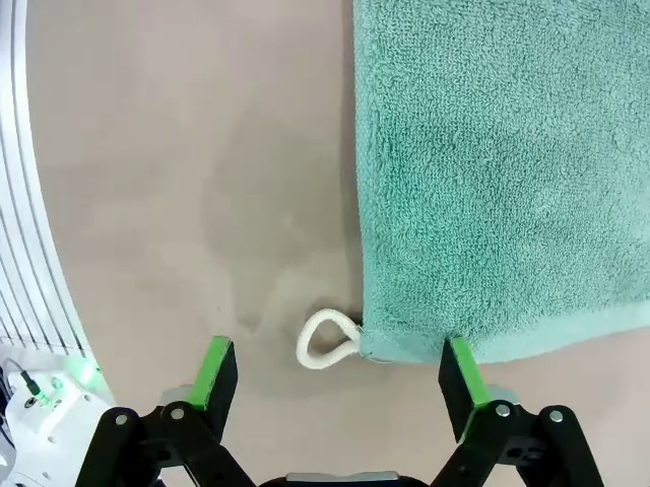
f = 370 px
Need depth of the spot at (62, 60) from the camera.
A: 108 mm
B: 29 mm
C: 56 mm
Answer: A
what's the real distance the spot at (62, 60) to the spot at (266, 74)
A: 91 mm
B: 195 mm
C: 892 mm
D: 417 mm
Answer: A
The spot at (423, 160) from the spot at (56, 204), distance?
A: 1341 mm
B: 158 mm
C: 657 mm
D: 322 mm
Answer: B
